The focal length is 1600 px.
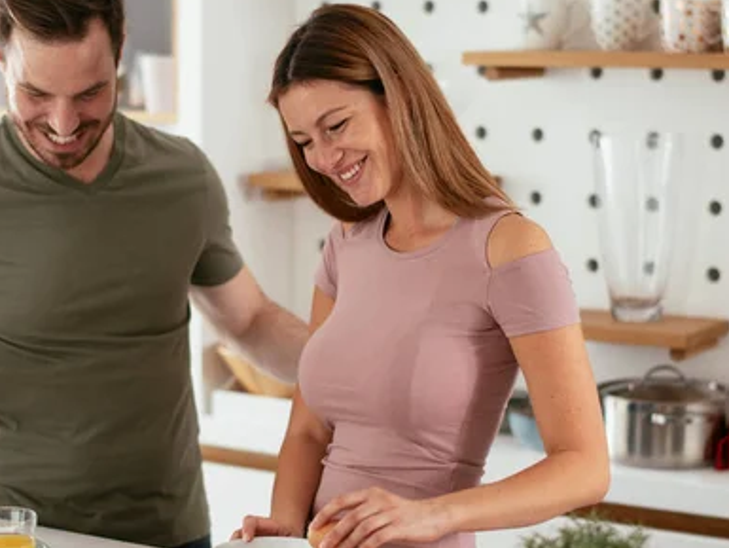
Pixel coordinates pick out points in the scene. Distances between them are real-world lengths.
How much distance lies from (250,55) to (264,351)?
119 centimetres

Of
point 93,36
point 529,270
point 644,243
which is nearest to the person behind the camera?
point 529,270

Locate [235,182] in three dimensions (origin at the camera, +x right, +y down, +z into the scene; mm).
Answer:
(-297, -210, 3685)

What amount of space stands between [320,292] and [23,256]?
0.52 meters

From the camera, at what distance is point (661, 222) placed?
333cm

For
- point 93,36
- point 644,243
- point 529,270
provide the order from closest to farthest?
point 529,270 < point 93,36 < point 644,243

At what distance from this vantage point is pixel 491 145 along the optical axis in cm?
363

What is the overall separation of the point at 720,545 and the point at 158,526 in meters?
1.09

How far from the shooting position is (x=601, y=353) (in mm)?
3522

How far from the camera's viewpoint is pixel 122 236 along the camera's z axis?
2471 millimetres

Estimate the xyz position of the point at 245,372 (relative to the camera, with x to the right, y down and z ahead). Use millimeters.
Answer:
(-271, 223, 3616)

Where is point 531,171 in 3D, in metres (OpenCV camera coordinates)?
(0.37, -0.23, 3.58)

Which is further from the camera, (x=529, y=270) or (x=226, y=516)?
(x=226, y=516)

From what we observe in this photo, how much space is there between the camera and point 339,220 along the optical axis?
85.5 inches

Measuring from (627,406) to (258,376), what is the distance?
0.88 metres

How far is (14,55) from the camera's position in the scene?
7.77 ft

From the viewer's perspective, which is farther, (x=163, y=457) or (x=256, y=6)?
(x=256, y=6)

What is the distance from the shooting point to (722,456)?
314 cm

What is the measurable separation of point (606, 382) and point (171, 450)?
1.24m

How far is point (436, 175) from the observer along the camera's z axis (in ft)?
6.50

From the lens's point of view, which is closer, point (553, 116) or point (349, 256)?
point (349, 256)

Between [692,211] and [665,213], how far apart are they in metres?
0.10

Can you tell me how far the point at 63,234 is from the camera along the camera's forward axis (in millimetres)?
2433
